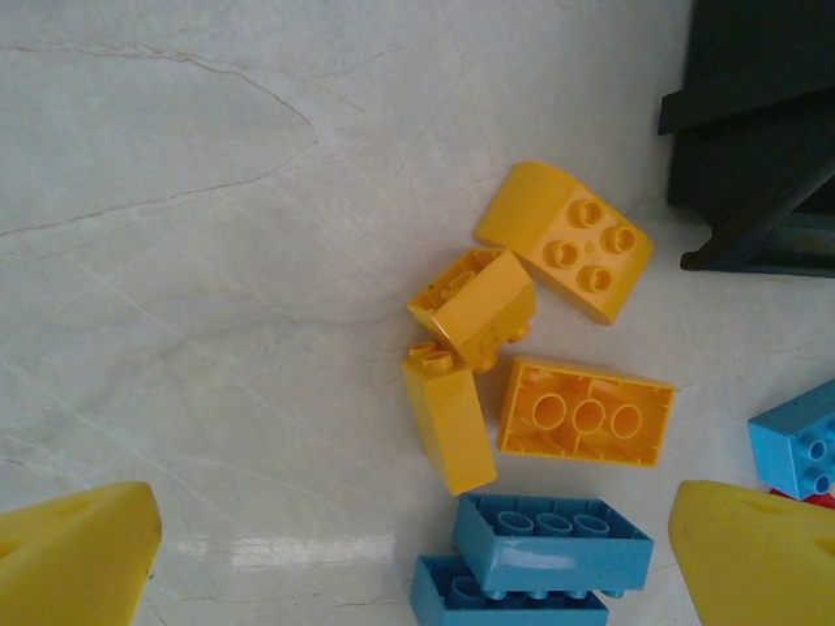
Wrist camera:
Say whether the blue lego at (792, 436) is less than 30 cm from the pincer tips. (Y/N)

Y.

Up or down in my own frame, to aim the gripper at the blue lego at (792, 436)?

Down.

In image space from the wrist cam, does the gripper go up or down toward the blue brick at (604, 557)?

Down.

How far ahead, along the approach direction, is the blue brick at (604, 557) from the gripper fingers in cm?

5.3 cm.

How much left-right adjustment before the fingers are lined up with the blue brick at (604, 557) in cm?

Right by 6.7 cm.

